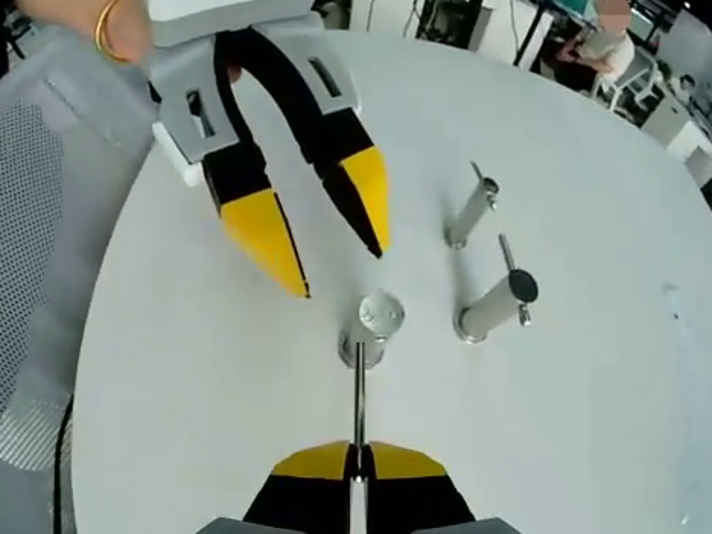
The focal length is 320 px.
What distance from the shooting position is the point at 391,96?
324 mm

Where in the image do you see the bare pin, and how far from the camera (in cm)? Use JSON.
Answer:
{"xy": [371, 323], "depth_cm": 12.7}

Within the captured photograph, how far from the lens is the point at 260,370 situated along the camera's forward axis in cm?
17.2

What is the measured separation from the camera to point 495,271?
0.742 feet

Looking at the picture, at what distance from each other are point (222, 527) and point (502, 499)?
0.595ft

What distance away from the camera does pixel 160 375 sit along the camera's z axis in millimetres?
161

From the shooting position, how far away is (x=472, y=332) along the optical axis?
7.41 inches

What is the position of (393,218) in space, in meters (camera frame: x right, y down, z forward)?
(0.028, -0.036, 0.237)

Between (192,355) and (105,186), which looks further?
(105,186)

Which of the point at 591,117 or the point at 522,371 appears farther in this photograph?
the point at 591,117

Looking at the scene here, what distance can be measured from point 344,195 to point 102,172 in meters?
0.26

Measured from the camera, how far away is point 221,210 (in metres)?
0.11

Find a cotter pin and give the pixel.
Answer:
[359, 387]

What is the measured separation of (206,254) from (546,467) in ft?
0.91

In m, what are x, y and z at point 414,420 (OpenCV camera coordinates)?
(0.035, 0.088, 0.169)

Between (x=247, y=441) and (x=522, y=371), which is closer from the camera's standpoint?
(x=247, y=441)

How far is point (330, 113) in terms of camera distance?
13.0 cm

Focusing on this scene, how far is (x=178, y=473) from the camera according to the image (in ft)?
0.44

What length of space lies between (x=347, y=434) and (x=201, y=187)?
0.21 metres
